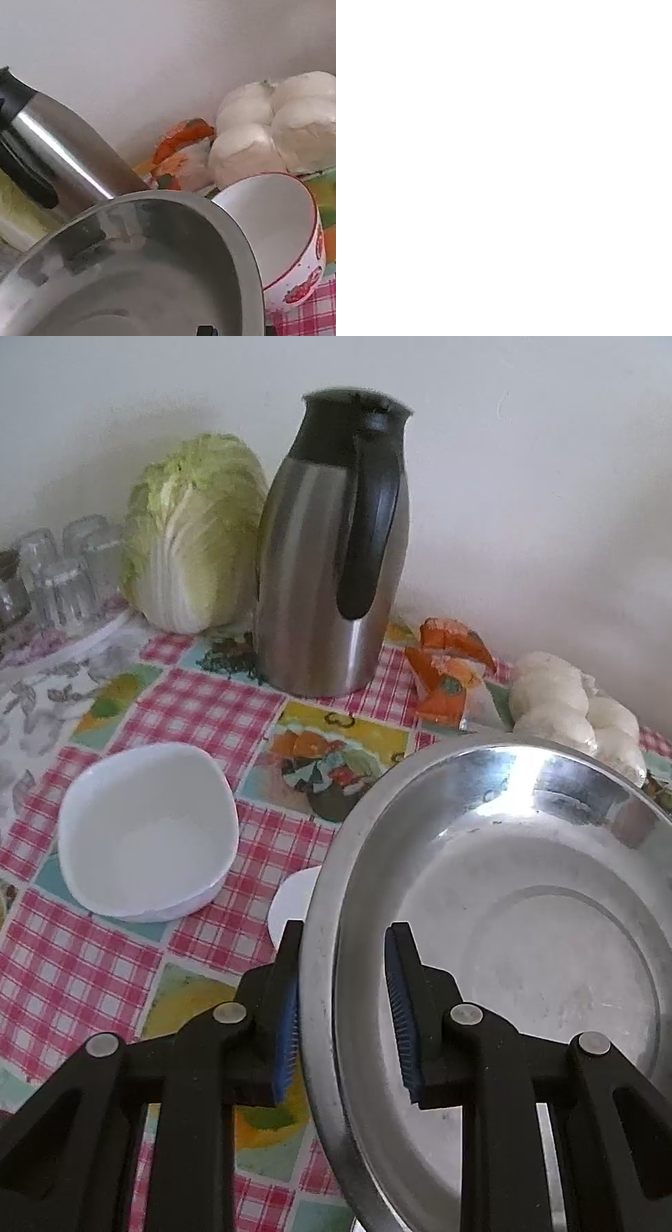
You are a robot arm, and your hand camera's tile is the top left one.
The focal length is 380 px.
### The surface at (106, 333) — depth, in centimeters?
I'd say 17 centimeters.

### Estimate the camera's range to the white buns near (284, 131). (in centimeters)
32 centimeters, roughly.

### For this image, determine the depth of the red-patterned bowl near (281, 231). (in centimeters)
It's about 28 centimeters away.

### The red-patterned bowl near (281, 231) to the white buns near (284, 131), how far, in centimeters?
My estimate is 9 centimeters.

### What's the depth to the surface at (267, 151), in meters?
Somewhere near 0.33 meters.

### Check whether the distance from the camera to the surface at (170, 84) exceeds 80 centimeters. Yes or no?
No.

